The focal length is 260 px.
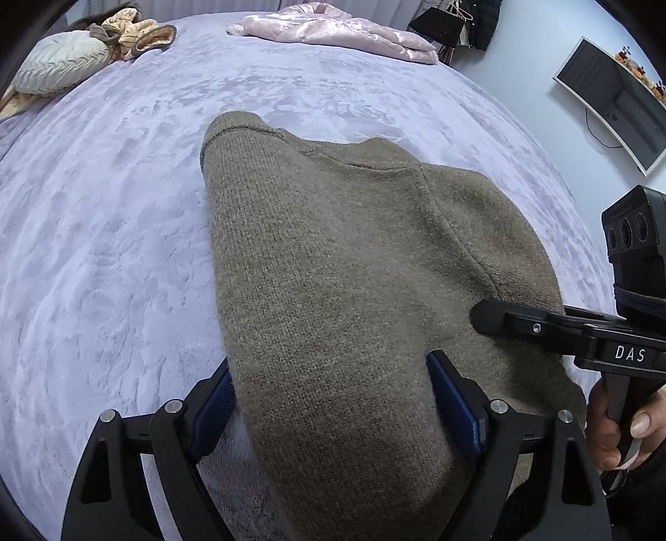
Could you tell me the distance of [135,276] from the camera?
120mm

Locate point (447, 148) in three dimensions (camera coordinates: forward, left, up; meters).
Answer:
(0.291, -0.153, 0.186)

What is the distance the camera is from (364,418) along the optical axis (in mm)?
68

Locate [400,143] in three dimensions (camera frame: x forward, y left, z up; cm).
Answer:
(25.5, -7.4, 16.1)

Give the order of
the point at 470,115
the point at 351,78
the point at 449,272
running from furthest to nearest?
the point at 470,115, the point at 351,78, the point at 449,272

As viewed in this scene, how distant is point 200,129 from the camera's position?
0.199m

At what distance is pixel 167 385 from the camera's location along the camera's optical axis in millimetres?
101

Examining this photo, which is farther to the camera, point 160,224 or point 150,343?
point 160,224

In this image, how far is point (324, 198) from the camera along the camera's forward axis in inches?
4.77

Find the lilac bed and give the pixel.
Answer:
(104, 249)

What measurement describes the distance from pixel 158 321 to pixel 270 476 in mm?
101

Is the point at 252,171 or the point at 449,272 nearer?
the point at 252,171

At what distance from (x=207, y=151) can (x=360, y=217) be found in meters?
0.093

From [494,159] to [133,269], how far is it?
0.481 metres

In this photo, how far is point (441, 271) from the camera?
13.6 cm

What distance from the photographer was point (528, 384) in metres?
0.109

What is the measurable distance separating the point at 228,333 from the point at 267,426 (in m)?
0.032

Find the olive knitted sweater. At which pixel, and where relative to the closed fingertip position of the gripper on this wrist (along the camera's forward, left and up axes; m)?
(354, 271), offset (-0.032, -0.008, 0.040)

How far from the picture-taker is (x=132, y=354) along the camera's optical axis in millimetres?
101
